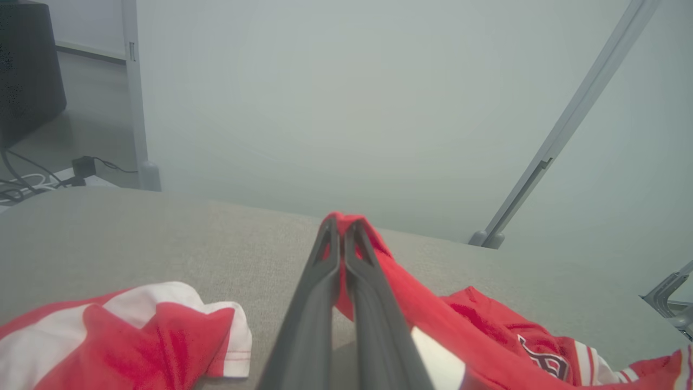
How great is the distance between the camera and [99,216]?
0.34m

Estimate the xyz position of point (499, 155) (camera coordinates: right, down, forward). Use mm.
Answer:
(387, -80, 657)

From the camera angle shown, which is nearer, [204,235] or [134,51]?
[204,235]

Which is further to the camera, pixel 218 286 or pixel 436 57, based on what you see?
pixel 436 57

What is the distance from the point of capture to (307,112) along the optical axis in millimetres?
565

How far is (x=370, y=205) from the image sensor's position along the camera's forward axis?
703 mm

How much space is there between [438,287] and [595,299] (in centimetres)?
36.1

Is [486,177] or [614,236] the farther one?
[614,236]

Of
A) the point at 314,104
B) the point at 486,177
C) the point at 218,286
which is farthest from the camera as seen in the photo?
the point at 486,177

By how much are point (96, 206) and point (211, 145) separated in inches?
10.71

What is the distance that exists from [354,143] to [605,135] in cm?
65.1

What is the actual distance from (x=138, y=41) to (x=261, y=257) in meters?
0.48

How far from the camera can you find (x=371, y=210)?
2.336 feet

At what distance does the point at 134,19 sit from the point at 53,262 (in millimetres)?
453

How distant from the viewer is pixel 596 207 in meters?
0.78

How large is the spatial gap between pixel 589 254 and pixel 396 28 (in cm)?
99.8

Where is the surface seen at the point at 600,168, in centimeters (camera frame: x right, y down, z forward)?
(70.7, -5.4, 70.7)

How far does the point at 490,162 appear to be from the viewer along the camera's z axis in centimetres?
66.5

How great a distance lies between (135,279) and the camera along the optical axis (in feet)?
0.89

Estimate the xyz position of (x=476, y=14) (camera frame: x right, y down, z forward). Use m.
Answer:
(0.248, -0.323, 0.486)

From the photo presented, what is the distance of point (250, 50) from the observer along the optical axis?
497mm

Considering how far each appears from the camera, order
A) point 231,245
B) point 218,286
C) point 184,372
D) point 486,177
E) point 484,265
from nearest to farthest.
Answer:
point 184,372 → point 218,286 → point 231,245 → point 484,265 → point 486,177

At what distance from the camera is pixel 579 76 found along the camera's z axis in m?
0.57
